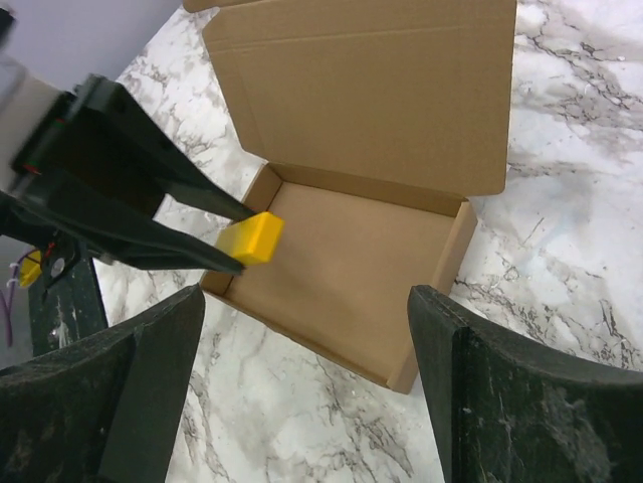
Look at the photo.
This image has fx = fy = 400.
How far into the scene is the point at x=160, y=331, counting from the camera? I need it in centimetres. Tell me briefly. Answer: It's about 10.8 cm away.
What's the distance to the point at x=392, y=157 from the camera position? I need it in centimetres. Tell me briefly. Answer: The depth is 27.7 cm.
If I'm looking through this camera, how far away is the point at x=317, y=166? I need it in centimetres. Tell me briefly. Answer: The point at x=317, y=166 sits about 33.3 cm away.
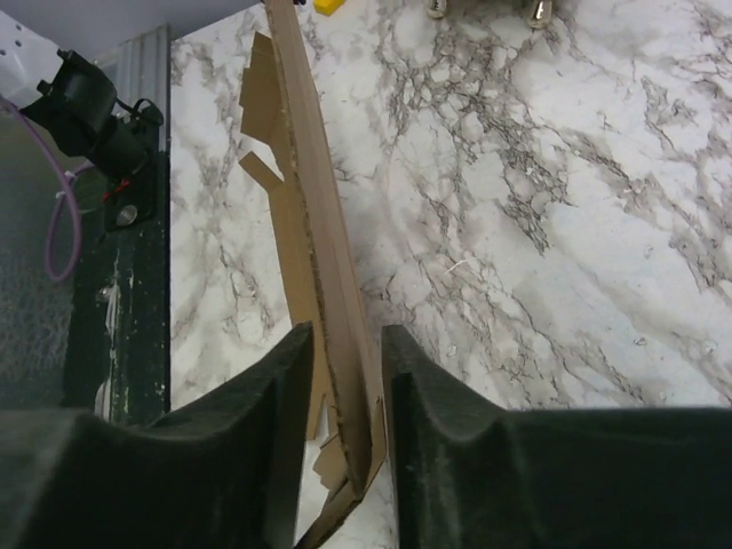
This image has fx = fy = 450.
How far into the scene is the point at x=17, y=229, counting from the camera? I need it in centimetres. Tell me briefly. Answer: It's about 61.4 cm away.
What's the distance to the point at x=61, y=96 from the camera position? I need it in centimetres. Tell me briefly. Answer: The depth is 46.6 cm.
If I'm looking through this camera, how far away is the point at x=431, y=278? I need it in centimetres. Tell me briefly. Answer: The point at x=431, y=278 sits about 41.6 cm away.
